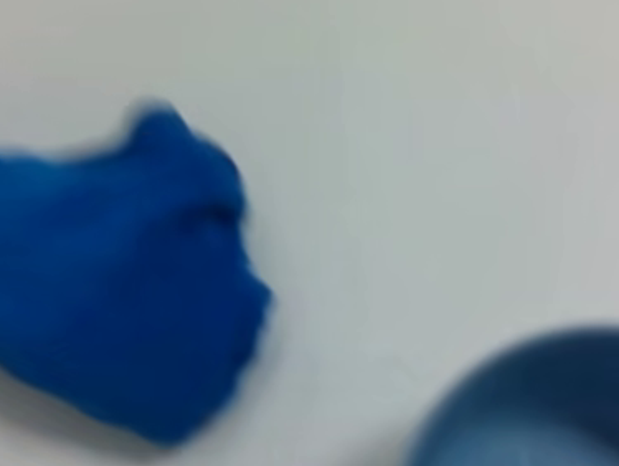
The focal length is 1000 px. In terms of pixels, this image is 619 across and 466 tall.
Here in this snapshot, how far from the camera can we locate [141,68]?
0.336 metres

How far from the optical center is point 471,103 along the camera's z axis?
317 mm

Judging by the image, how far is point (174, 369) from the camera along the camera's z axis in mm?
273

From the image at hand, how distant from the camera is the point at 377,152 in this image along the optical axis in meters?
0.314

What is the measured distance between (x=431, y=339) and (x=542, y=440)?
0.041 meters

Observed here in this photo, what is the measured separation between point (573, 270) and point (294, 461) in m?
0.099

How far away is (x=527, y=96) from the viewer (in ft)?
1.039

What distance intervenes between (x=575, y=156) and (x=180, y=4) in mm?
141

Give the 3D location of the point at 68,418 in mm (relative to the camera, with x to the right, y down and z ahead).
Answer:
(-71, 55, 296)

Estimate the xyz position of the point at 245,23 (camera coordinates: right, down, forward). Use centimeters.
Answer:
(-2.2, -7.0, 33.7)

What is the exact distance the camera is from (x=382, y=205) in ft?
1.013

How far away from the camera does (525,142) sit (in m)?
0.312

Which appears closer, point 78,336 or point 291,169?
point 78,336

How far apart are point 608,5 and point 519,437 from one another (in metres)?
0.143

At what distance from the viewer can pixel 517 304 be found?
11.69 inches

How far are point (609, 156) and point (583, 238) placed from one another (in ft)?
0.092

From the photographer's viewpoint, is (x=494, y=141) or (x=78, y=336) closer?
(x=78, y=336)

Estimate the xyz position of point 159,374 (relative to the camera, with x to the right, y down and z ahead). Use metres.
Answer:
(-0.041, 0.038, 0.272)

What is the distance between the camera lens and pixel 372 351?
0.971 ft

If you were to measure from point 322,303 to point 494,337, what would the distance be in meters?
0.051

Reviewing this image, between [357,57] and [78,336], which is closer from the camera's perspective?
[78,336]
